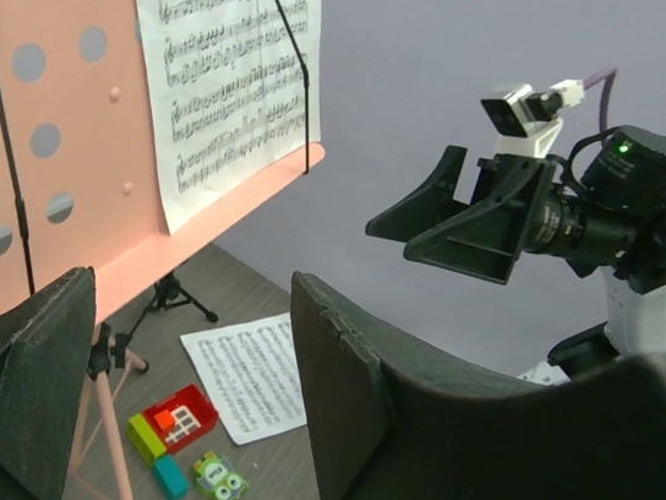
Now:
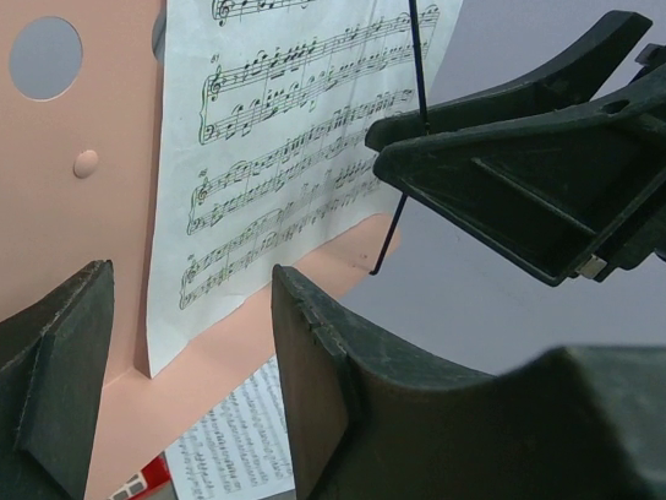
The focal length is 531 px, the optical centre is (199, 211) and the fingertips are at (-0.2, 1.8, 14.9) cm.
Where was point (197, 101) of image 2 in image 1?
[162, 62]
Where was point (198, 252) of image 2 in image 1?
[183, 154]
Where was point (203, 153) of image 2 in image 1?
[172, 92]
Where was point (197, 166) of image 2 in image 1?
[170, 99]
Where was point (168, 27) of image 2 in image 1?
[140, 26]
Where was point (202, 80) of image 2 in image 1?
[163, 51]
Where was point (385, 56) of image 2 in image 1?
[276, 34]
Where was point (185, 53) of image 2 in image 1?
[151, 38]
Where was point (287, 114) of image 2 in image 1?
[217, 70]
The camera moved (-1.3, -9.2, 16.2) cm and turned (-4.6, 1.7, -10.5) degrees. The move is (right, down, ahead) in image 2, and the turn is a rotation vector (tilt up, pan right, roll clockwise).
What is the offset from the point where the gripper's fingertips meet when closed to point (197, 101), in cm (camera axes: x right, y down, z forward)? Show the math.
Same point in image 1: (162, 62)
Lens distortion: small
Corrected for the turn = (162, 62) rotated by (4.6, -1.7, 10.5) degrees = (178, 9)
Shift in y = 9 − 101 = -92 px
Pixels from centre = 9 − 211 = -202 px
Depth = (focal length × move down − pixels from centre × move ahead) ÷ shift = (531 × (-9.2) − (-202) × 16.2) ÷ (-92) = (-4885.2 − (-3272.4)) ÷ (-92) = -1612.8 ÷ (-92) = 17.5 cm
Right of the camera = (x − centre x) × depth ÷ focal length = (197 − 199) × 17.5 ÷ 531 = -0.1 cm
Down from the camera = (y − centre y) × depth ÷ focal length = (101 − 211) × 17.5 ÷ 531 = -3.6 cm
From the fingertips = (right, down, depth) − fingertips = (-0.1, -3.6, 17.5) − (-0.2, 1.8, 14.9) = (0.1, -5.4, 2.6) cm
Between the fingers? no
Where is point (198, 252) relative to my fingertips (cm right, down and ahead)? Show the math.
Same point in image 1: (183, 154)
Lens distortion: small
Corrected for the turn = (183, 154) rotated by (4.6, -1.7, 10.5) degrees = (182, 107)
Shift in y = 107 − 252 = -145 px
Pixels from centre = 107 − 211 = -104 px
Depth = (focal length × move down − pixels from centre × move ahead) ÷ shift = (531 × (-9.2) − (-104) × 16.2) ÷ (-145) = (-4885.2 − (-1684.8)) ÷ (-145) = -3200.4 ÷ (-145) = 22.1 cm
Right of the camera = (x − centre x) × depth ÷ focal length = (198 − 199) × 22.1 ÷ 531 = 0.0 cm
Down from the camera = (y − centre y) × depth ÷ focal length = (252 − 211) × 22.1 ÷ 531 = 1.7 cm
From the fingertips = (right, down, depth) − fingertips = (0.0, 1.7, 22.1) − (-0.2, 1.8, 14.9) = (0.2, -0.1, 7.2) cm
Between the fingers? no
